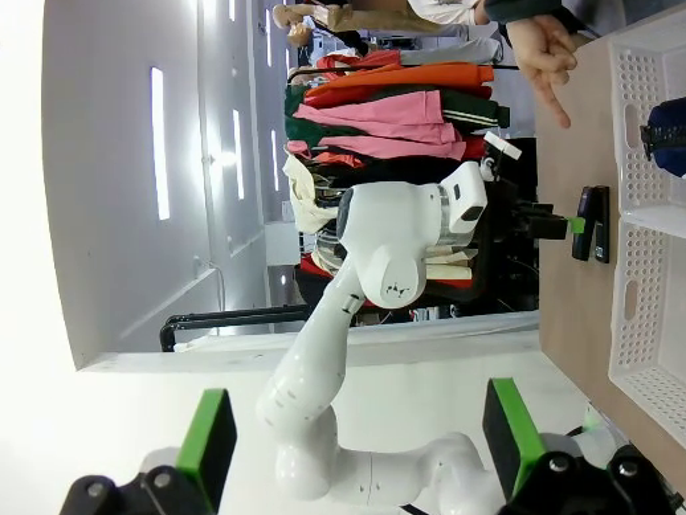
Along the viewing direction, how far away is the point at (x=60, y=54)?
1.83 meters or so.
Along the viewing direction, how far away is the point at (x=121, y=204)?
2.56 meters or so.
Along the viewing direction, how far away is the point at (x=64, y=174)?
1.94 meters or so.
